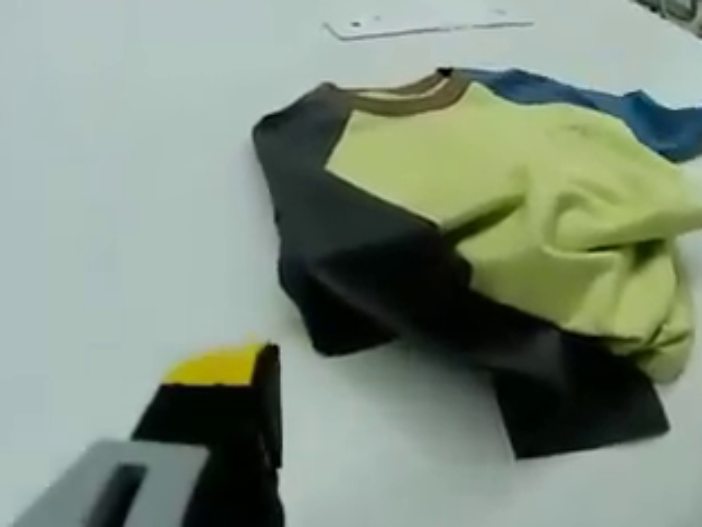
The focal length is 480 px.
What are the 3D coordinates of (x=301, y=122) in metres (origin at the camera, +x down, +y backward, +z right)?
(-0.096, -0.321, -0.037)

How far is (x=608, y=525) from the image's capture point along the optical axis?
0.528ft

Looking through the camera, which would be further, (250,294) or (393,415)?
(250,294)

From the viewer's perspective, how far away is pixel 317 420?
19.8 centimetres

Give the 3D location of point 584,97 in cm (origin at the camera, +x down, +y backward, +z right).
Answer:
(-15.7, -39.3, 22.2)

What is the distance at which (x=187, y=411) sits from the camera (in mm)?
93

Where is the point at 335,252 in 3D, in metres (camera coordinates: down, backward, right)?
(-0.005, -0.208, -0.007)

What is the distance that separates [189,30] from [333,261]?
353mm

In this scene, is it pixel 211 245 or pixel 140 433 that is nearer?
pixel 140 433

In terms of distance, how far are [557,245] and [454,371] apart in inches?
3.00

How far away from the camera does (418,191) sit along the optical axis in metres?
0.284

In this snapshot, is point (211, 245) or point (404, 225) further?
point (211, 245)

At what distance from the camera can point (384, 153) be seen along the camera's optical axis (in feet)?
1.005

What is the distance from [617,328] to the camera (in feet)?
0.617

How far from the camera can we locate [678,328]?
0.194 meters

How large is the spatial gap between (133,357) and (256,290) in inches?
2.92

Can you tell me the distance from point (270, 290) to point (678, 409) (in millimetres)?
216

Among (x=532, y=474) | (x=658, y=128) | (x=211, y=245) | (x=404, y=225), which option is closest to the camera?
(x=532, y=474)

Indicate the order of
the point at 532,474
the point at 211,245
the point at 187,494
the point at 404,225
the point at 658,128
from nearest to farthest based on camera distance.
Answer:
the point at 187,494 → the point at 532,474 → the point at 404,225 → the point at 211,245 → the point at 658,128

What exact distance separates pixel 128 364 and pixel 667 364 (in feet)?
0.842

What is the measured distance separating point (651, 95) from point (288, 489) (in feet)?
1.723

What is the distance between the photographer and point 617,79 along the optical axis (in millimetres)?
448

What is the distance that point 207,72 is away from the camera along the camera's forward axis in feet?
1.215
